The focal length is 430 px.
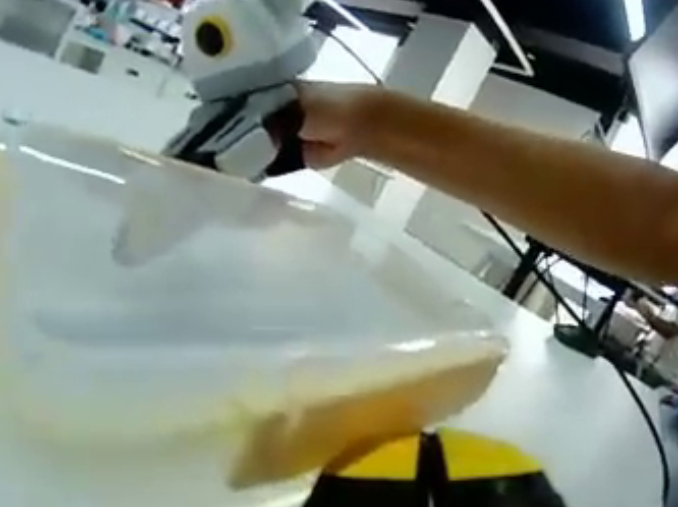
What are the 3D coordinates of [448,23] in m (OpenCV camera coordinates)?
(1.177, -2.661, 4.311)

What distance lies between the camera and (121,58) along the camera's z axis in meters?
2.000

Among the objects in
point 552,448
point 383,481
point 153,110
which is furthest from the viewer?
point 153,110

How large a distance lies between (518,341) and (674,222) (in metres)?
0.309

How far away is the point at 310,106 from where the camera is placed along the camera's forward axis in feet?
0.886

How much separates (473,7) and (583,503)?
16.078ft

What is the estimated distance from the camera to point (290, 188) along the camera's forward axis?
739 mm

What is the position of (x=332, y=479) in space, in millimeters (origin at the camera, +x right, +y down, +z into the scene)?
(-3, 50, 87)

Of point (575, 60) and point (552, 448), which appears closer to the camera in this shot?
point (552, 448)

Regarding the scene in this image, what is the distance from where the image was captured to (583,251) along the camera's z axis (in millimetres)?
256

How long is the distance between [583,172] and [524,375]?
0.731 feet

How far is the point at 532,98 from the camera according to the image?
4.691m

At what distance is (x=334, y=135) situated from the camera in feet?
0.937

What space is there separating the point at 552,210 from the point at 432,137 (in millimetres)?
95

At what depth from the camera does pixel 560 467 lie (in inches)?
9.16

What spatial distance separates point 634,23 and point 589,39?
4.206ft

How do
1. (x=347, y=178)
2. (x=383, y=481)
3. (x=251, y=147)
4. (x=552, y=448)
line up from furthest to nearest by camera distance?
(x=347, y=178) > (x=552, y=448) > (x=251, y=147) > (x=383, y=481)

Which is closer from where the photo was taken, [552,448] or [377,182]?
[552,448]

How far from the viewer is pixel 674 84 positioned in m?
0.680

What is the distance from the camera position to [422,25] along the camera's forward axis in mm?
4524

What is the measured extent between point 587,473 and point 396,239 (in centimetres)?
56.8

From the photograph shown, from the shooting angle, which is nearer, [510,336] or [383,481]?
[383,481]

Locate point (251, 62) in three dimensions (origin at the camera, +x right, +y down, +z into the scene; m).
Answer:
(-0.053, -0.105, 0.220)
